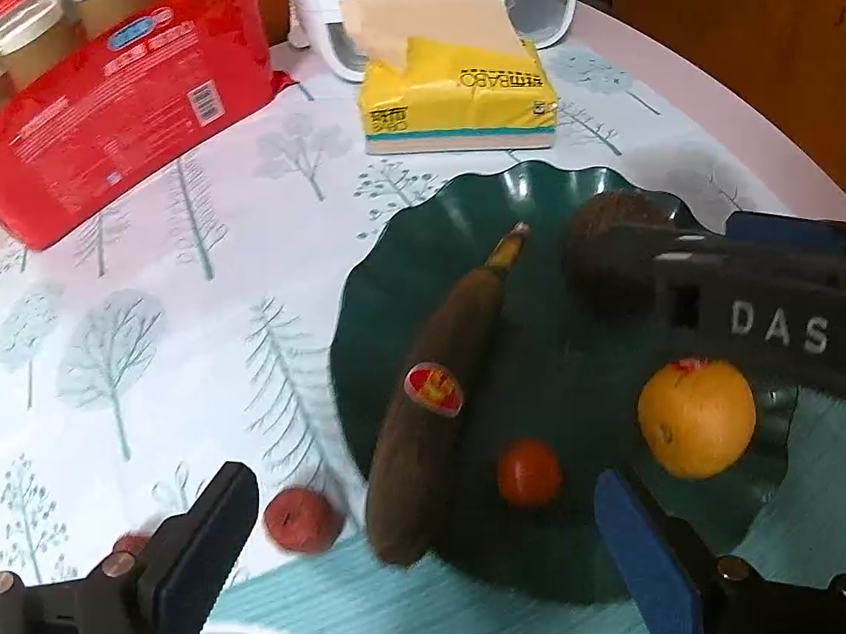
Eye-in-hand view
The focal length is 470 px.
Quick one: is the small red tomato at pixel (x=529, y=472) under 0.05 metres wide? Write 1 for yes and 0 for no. 1
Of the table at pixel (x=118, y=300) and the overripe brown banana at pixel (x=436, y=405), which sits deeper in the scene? Comparing how far the table at pixel (x=118, y=300) and the overripe brown banana at pixel (x=436, y=405) are from the camera, the farther is the table.
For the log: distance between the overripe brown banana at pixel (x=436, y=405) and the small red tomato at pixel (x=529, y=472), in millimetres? Going straight from the overripe brown banana at pixel (x=436, y=405) to the small red tomato at pixel (x=529, y=472) covers 46 millimetres.
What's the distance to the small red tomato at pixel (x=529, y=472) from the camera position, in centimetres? The small red tomato at pixel (x=529, y=472) lies at roughly 18 centimetres from the camera.
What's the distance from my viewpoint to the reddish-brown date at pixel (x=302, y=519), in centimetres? Along the camera's viewing axis, the reddish-brown date at pixel (x=302, y=519) is 18 centimetres out.
